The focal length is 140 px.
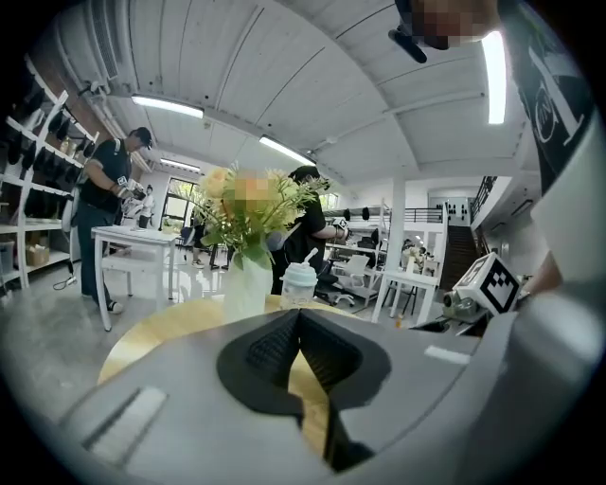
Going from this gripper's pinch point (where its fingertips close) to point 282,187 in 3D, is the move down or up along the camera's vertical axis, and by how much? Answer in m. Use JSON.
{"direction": "up", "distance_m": 0.126}

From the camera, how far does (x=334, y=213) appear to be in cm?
360.2

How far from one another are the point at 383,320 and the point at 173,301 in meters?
2.913

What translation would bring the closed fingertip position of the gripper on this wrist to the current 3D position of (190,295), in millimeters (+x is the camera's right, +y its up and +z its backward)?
(-1536, -735, -1553)

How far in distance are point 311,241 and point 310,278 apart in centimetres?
54.2

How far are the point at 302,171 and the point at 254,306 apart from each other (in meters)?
1.013

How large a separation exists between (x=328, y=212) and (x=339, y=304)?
2.392 m

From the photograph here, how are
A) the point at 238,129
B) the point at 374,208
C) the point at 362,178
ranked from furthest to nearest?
the point at 362,178, the point at 374,208, the point at 238,129

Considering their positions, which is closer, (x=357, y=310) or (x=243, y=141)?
(x=357, y=310)

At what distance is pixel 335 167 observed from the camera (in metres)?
3.411

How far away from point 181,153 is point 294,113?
11.329ft

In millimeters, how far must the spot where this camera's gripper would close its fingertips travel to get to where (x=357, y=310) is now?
2511

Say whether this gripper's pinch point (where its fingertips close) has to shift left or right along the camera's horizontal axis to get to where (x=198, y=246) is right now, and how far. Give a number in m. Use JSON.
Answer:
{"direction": "left", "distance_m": 2.400}

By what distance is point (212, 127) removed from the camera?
2280 mm

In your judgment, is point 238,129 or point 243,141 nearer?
point 238,129

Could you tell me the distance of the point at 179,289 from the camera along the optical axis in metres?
1.684

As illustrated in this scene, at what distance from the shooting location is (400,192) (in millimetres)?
2639

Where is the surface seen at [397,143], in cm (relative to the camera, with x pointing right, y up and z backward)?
(180.1, 176.4, -202.3)

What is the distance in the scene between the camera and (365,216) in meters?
2.662

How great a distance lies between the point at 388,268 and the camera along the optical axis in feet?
8.360

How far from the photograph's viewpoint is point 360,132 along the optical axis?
205.0 cm

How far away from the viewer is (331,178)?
3.646 meters

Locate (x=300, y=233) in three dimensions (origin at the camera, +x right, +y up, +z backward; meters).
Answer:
(0.010, 0.037, -0.879)

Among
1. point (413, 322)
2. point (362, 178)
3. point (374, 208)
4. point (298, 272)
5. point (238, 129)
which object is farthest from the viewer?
point (362, 178)

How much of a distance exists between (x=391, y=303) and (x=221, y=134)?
5.059m

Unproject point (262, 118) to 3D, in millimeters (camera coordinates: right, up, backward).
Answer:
(-653, 2180, -2086)

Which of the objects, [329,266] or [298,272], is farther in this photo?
[329,266]
